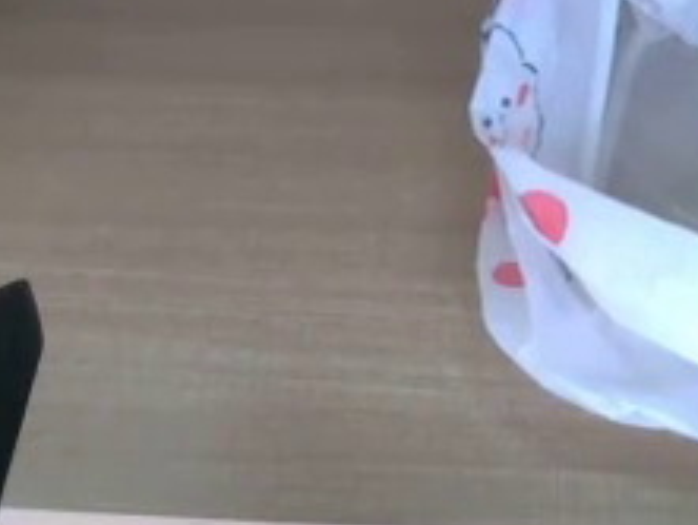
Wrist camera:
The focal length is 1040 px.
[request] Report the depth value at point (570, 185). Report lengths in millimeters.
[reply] 429
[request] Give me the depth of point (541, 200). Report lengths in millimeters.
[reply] 444
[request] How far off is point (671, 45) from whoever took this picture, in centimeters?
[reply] 59.8
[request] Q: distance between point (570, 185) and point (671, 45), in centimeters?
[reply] 21.1
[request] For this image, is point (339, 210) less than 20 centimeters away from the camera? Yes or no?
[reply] no
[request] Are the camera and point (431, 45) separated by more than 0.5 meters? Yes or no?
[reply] yes
